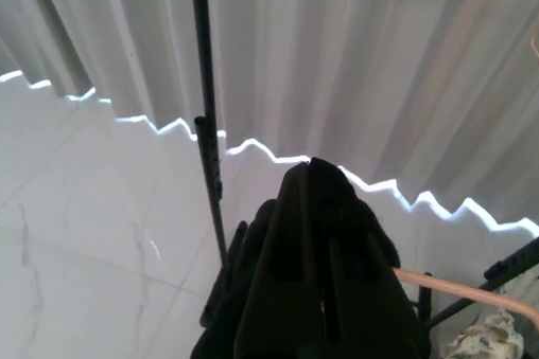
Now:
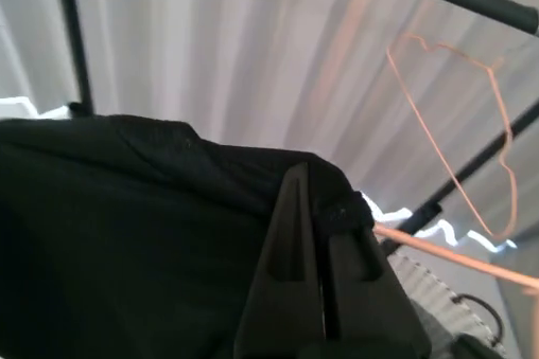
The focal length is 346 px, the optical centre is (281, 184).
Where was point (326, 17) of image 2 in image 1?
[439, 11]
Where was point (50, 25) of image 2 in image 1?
[169, 47]
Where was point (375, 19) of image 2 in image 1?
[498, 7]
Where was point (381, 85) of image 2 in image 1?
[503, 79]
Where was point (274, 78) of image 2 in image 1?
[378, 80]
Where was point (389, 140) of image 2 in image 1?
[511, 141]
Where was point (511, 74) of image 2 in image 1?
out of view
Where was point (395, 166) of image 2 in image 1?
[516, 170]
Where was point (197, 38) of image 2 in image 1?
[300, 46]
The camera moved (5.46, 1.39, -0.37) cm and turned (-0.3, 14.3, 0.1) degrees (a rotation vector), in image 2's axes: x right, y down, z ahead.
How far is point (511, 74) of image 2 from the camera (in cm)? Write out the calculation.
Match in image 1: out of view, so can't triangulate
Depth ≈ 105.6 cm
